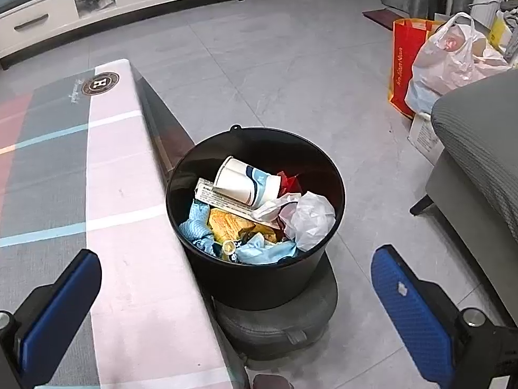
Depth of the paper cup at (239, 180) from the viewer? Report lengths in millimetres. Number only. 433
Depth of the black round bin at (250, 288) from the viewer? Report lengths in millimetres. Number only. 378
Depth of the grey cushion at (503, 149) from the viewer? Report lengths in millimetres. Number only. 475
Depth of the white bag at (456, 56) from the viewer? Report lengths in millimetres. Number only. 714
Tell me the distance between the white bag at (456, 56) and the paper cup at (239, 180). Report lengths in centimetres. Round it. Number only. 72
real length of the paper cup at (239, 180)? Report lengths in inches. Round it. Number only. 3
